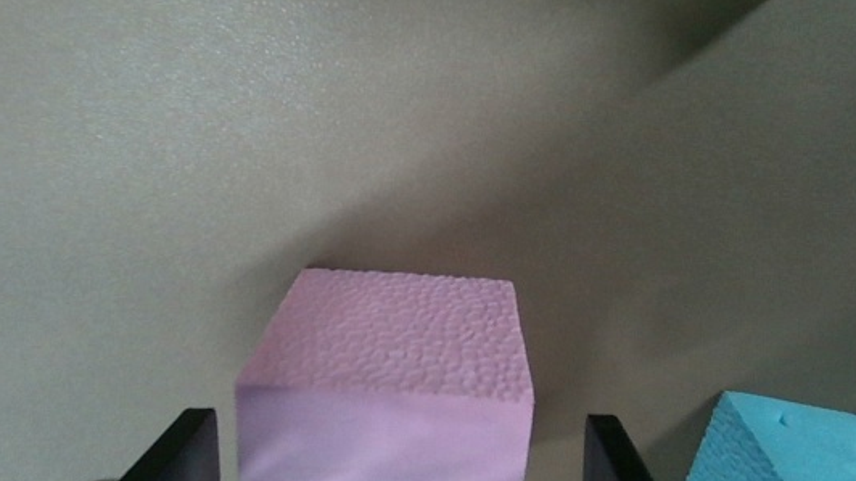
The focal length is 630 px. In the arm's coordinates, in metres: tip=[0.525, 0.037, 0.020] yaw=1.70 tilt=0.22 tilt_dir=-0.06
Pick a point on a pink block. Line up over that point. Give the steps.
Pink block: at (388, 446)
Where the gripper would land: (401, 445)
Error right in the image ≈ 0.001 m
Error up in the image ≈ 0.024 m
Image right, in the arm's axes = (cos(yaw), sin(yaw)) = (cos(1.70), sin(1.70)) = (-0.129, 0.992)
Image up, in the arm's axes = (-sin(yaw), cos(yaw)) = (-0.992, -0.129)
Move = error right × image right + error up × image up = 0.001 × (-0.129, 0.992) + 0.024 × (-0.992, -0.129) = (-0.024, -0.002) m
Goal = tip + move = (0.525, 0.037) + (-0.024, -0.002) = (0.501, 0.035) m
Distance to move = √((-0.024)² + (-0.002)²) = 0.024 m
Lined up to begin with (within 0.02 m)? 0.024 ≥ 0.02, so no
